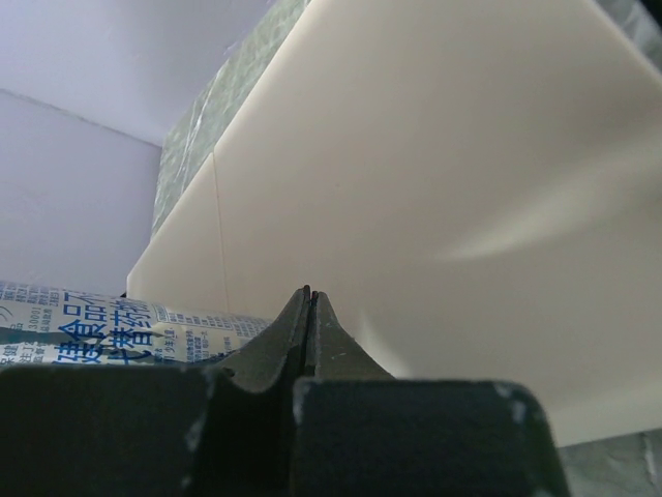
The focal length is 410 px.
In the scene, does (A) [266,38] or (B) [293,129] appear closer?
(B) [293,129]

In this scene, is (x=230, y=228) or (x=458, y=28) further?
(x=230, y=228)

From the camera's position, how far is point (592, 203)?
10.5cm

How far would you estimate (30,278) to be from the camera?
1.559 ft

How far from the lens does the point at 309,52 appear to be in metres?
0.236

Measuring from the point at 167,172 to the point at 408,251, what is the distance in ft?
1.484

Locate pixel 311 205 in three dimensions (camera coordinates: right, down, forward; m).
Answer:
(-0.009, -0.023, 0.207)

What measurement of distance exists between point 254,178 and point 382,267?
5.32 inches

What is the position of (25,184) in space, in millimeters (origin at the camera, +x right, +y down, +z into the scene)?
(-370, -81, 486)

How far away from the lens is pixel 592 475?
0.379 feet

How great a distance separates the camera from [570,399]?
102 millimetres

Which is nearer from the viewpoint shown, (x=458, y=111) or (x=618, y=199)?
(x=618, y=199)

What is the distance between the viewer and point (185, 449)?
0.031 m

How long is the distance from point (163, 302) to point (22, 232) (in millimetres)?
259

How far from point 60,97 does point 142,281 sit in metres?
0.276

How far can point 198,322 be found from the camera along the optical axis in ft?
0.460

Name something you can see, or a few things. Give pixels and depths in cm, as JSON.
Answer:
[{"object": "can", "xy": [115, 327], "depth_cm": 12.1}, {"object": "cream panel", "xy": [445, 186], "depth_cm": 14.4}]

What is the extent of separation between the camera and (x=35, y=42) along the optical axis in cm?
41.8
